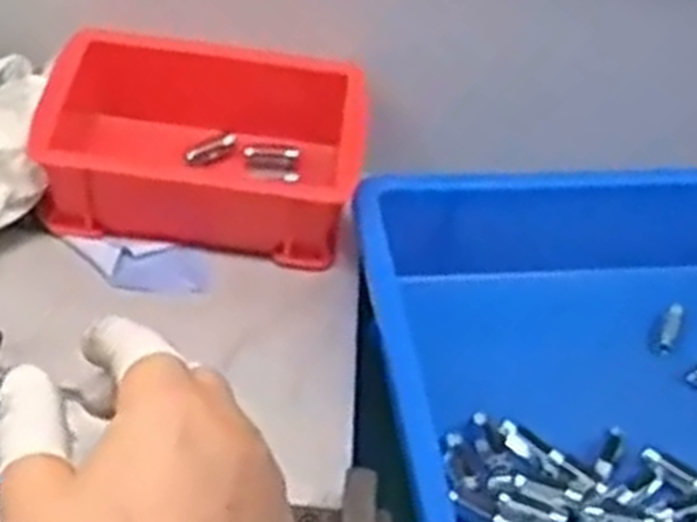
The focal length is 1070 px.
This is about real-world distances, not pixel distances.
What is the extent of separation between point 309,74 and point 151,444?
0.29 meters

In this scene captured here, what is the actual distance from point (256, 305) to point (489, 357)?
0.12m

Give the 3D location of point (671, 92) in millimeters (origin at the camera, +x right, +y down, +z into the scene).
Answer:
(176, -92, 595)

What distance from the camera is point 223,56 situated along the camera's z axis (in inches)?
20.84

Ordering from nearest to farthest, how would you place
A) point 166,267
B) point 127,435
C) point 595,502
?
point 127,435 → point 595,502 → point 166,267

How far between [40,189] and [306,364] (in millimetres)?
148

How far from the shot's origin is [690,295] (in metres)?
0.55

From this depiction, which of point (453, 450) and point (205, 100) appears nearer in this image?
point (453, 450)

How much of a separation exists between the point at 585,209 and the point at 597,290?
0.137ft

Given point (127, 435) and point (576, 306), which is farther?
point (576, 306)

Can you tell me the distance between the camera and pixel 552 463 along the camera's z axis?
0.45m

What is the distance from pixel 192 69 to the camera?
0.53 m

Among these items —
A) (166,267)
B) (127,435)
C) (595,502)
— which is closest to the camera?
(127,435)

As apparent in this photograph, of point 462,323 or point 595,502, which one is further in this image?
point 462,323

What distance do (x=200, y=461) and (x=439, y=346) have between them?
0.26m

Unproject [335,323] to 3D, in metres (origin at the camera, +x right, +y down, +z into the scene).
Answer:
(-0.006, 0.028, 0.491)

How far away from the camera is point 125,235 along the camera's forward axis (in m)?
0.51

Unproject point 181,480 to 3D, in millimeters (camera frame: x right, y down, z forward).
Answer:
(-43, 57, 274)

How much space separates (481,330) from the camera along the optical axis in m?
0.53

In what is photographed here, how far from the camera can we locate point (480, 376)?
51.6 cm

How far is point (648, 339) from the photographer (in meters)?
0.53

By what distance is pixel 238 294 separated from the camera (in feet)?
1.61

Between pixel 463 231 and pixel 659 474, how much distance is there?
5.71 inches
